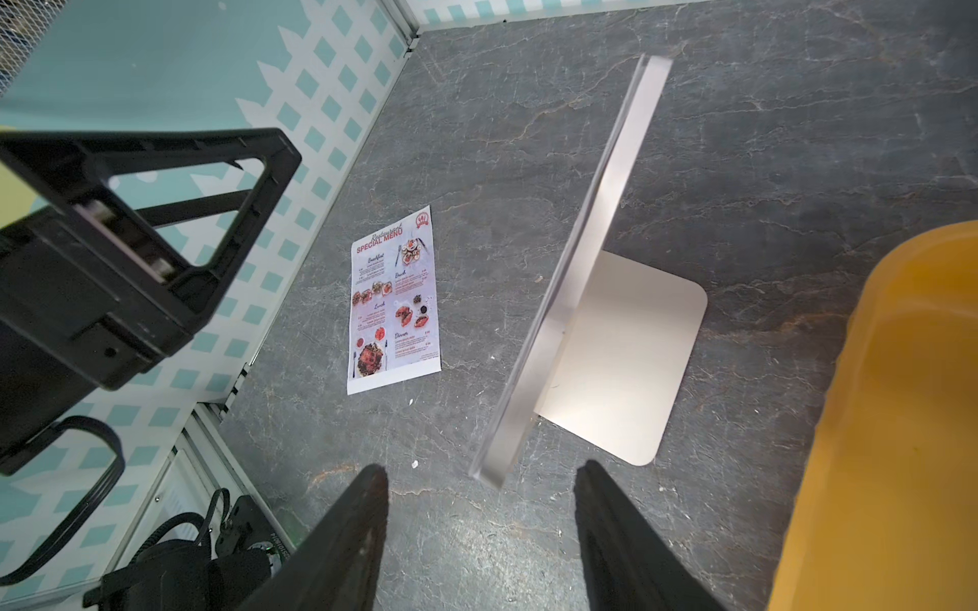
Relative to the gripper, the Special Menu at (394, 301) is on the left.
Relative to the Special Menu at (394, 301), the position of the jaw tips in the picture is lower.
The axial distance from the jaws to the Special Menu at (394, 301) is 33.0 cm.
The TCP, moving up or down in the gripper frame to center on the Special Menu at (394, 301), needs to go 11.4 cm down.
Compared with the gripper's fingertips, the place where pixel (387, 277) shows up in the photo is higher.
